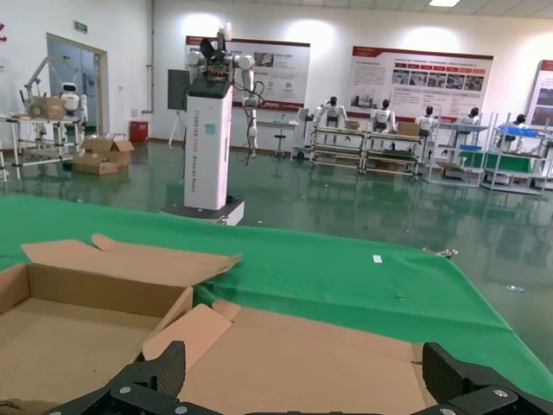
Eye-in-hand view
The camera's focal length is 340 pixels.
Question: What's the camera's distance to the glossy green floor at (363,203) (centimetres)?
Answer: around 422.2 centimetres

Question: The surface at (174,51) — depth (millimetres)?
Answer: around 6801 millimetres

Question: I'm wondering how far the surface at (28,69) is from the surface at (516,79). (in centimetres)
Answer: around 809.3 centimetres

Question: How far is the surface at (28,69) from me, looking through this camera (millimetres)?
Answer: around 4799 millimetres

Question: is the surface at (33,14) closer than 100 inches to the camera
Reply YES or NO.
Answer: NO

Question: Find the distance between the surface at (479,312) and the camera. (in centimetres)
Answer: around 54.7 centimetres

